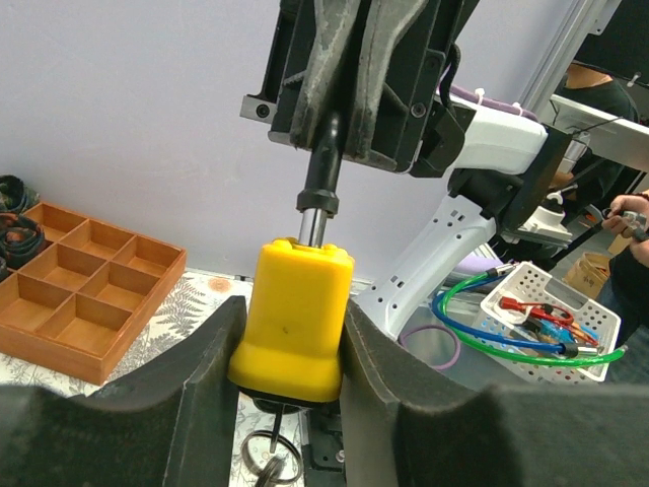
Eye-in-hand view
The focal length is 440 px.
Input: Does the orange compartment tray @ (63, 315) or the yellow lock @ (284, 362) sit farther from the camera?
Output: the orange compartment tray
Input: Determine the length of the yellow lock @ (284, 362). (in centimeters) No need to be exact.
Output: roughly 4 cm
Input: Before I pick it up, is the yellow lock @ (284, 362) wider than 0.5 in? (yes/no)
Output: yes
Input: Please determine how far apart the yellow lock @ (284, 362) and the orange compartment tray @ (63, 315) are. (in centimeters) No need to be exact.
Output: roughly 55 cm
